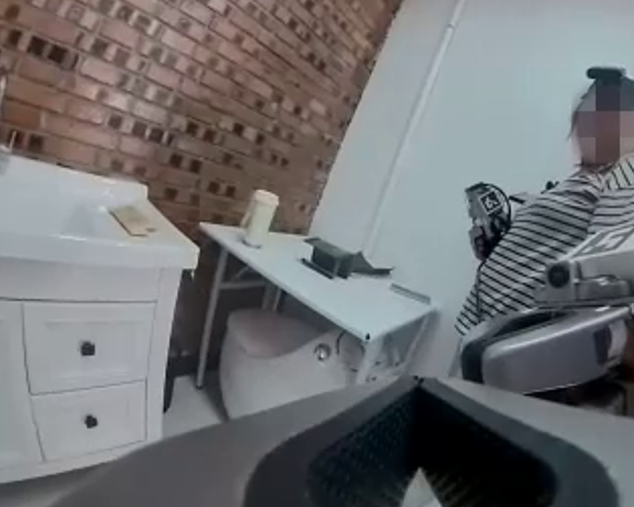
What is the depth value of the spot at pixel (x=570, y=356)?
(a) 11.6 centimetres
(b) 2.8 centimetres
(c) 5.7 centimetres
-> a
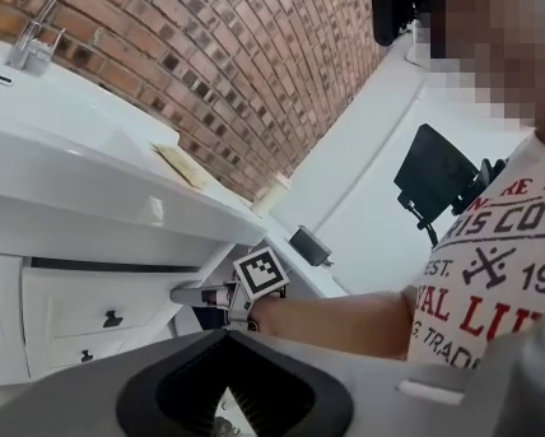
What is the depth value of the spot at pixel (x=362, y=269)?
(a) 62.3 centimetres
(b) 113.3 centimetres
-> b
